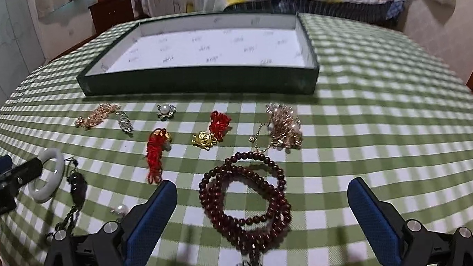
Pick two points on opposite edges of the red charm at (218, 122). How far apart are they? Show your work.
True span ≈ 2.2 cm
Edge pixels: (213, 136), (222, 113)
Apparent span = √((222 - 213)² + (136 - 113)²) = 25 px
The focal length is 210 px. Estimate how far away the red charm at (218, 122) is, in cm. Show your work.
Depth = focal length · true span / apparent span = 210 · 2.2 / 25 = 18.5 cm
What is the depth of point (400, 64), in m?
0.307
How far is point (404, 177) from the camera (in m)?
0.155
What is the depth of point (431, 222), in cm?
12.1
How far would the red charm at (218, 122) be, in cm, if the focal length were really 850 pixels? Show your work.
Depth = focal length · true span / apparent span = 850 · 2.2 / 25 = 74.8 cm
